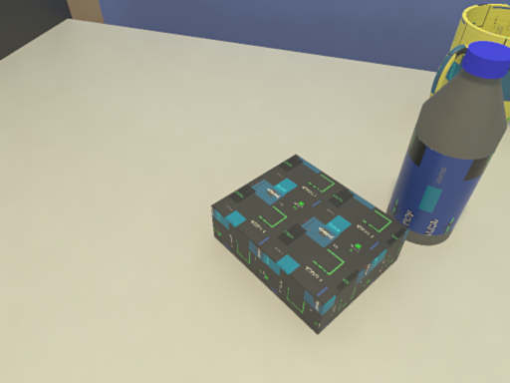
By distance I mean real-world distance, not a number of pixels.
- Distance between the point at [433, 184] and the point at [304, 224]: 11.0 cm
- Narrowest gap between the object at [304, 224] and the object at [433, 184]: 2.5 cm
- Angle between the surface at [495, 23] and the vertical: 0°
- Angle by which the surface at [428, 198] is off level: 90°
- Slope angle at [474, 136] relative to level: 64°
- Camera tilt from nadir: 45°
